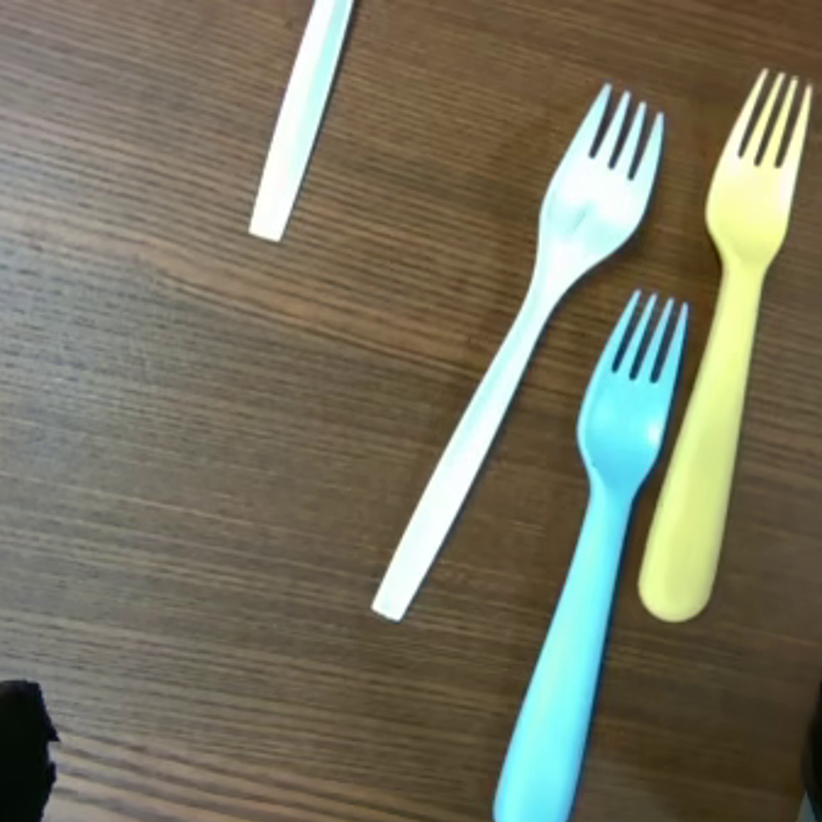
[request] Which side edge of the frame is the pale-yellow plastic fork at pixel <757, 169> closest to: left or right?
[reply] Right
[request] Scanning the image like a line of English text, which would you come to first, the blue fork at pixel <628, 403> or the white handle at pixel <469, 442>?
[reply] The white handle
[request] Would choosing the white handle be an error if the request was for whichever of the white handle and the blue fork at pixel <628, 403> is further left in the image?
[reply] No
[request] If each half of the frame held a separate inventory, which half's inventory, right or left, would contain the white fork at pixel <601, 186>?
[reply] Right
[request] Swiping the pale-yellow plastic fork at pixel <757, 169> away from the gripper: left or right, from the camera's view?
[reply] Right
